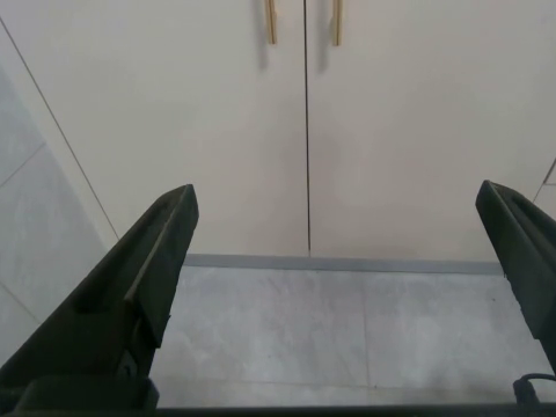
- What distance is the point at column 304, row 162 from the camera at? I need it in inches.
= 22.5
- Which of the pale cabinet doors at pixel column 313, row 127 and the grey tiled floor at pixel column 290, row 324 is at the greater distance from the camera?
= grey tiled floor
- Looking at this photo, is the point at column 525, row 182 farther from the camera than the point at column 447, row 63? Write 1 for yes and 0 for no.
= 1
- How far do you reckon the grey tiled floor at pixel column 290, row 324 is from the pale cabinet doors at pixel column 313, row 127? I need it in inches.
= 16.9
